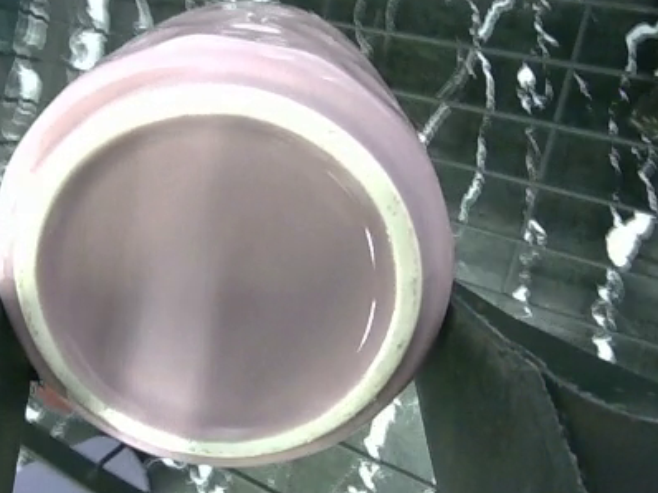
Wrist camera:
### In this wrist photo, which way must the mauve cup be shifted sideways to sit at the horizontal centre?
right

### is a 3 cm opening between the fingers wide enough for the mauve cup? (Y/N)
N

